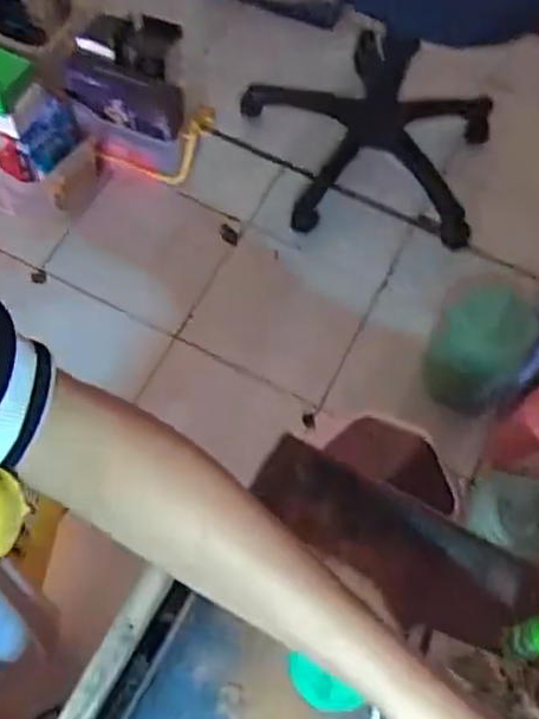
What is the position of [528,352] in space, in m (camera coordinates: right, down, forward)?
(0.462, -0.010, 1.424)

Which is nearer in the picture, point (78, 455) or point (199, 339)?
point (78, 455)

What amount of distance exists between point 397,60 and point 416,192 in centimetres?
30.4

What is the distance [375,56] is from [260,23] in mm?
255

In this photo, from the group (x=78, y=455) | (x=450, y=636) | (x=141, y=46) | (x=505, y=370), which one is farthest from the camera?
(x=505, y=370)

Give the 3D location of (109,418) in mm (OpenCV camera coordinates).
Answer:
(-76, 28, 366)

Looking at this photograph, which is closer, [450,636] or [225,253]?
[450,636]

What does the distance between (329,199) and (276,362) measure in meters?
0.337

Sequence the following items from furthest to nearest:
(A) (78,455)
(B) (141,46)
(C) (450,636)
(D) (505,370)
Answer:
(D) (505,370), (B) (141,46), (C) (450,636), (A) (78,455)

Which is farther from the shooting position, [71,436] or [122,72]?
[122,72]

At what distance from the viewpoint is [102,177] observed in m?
1.457

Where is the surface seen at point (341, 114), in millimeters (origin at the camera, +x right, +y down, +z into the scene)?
(134, -465, 1518)

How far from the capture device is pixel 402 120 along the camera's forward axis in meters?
1.534

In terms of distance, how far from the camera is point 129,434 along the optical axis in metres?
0.367

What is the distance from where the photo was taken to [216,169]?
1.520 m

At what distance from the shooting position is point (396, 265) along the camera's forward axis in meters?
1.538

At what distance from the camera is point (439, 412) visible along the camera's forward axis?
4.702 ft

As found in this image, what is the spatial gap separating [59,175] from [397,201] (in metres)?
0.640

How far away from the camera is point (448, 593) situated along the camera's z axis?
508 mm

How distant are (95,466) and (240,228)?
3.915ft

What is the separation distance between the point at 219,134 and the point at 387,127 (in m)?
0.319

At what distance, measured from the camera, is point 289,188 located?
1.538 m

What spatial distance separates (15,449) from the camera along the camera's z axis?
1.047 feet
